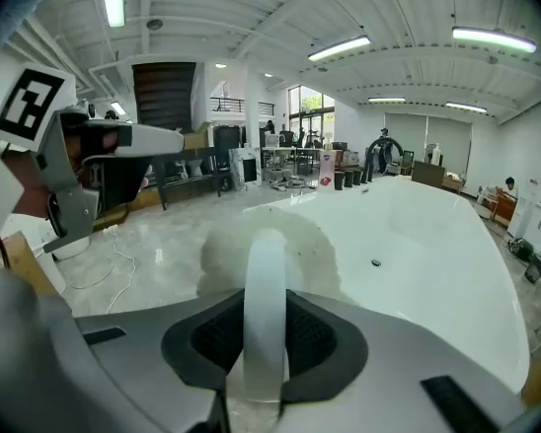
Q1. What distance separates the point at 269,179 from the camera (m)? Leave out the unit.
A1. 3.783

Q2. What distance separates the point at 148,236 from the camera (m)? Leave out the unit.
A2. 1.401

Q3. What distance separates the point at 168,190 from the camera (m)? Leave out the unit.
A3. 2.396

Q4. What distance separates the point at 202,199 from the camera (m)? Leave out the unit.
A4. 2.488

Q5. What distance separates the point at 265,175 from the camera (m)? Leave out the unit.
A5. 3.831

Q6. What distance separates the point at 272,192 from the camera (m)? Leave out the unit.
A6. 2.683

